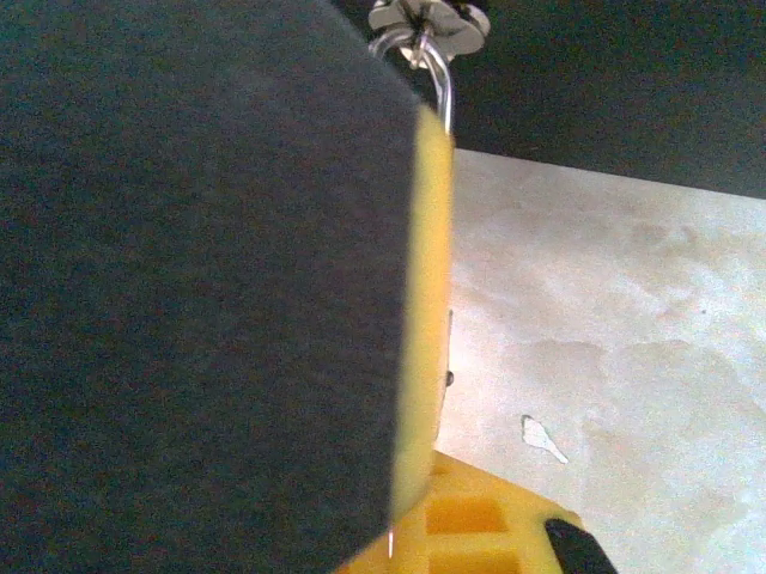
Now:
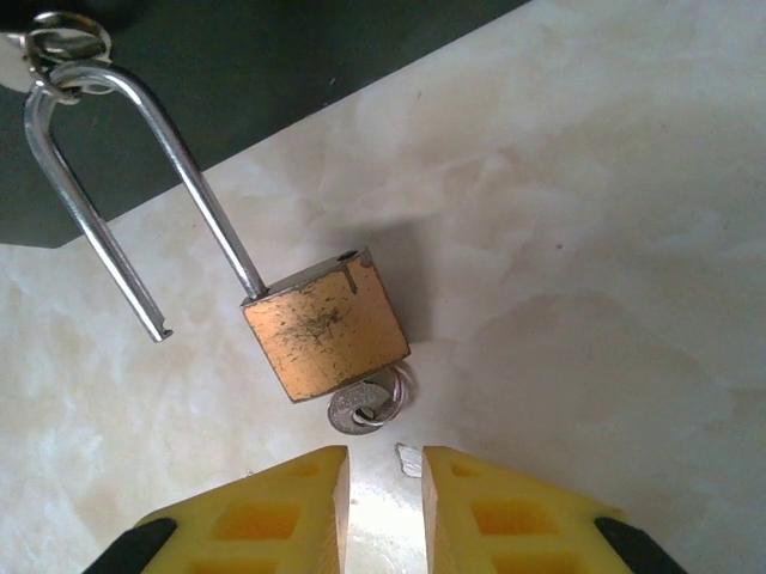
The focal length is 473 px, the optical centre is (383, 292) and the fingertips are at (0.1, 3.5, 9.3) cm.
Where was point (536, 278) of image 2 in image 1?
[680, 327]
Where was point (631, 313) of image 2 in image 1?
[736, 374]
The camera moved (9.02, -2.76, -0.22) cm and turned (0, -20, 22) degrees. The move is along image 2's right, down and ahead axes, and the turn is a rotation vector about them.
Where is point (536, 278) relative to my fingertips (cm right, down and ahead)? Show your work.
Same point in image 1: (680, 327)
Lens distortion: small
With the camera's turn undone = (680, 327) rotated by (0, 20, -22) degrees = (973, 144)
Shift in x = 973 - 536 = 437 px
Pixels from centre = 973 - 383 = 590 px
Depth = (focal length * move right - pixels from centre * move ahead) / shift = (473 * 9.02 - 590 * (-0.22)) / 437 = (4266.46 - (-129.8)) / 437 = 4396.26 / 437 = 10.1 cm
Right of the camera = (x - centre x) * depth / focal length = (536 - 383) * 10.1 / 473 = 3.3 cm
Down from the camera = (y - centre y) * depth / focal length = (278 - 292) * 10.1 / 473 = -0.3 cm
Offset = (right, down, depth) - fingertips = (3.3, -0.3, 10.1) - (0.1, 3.5, 9.3) = (3.2, -3.8, 0.8) cm
If I closed now, would that point be between the fingertips? no
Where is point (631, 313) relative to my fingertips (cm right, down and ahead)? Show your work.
Same point in image 1: (736, 374)
Lens distortion: small
With the camera's turn undone = (736, 374) rotated by (0, 20, -22) degrees = (1110, 168)
Shift in x = 1110 - 631 = 479 px
Pixels from centre = 1110 - 383 = 727 px
Depth = (focal length * move right - pixels from centre * move ahead) / shift = (473 * 9.02 - 727 * (-0.22)) / 479 = (4266.46 - (-159.94)) / 479 = 4426.4 / 479 = 9.2 cm
Right of the camera = (x - centre x) * depth / focal length = (631 - 383) * 9.2 / 473 = 4.8 cm
Down from the camera = (y - centre y) * depth / focal length = (313 - 292) * 9.2 / 473 = 0.4 cm
Offset = (right, down, depth) - fingertips = (4.8, 0.4, 9.2) - (0.1, 3.5, 9.3) = (4.7, -3.1, -0.1) cm
If I closed now, would that point be between the fingertips? no
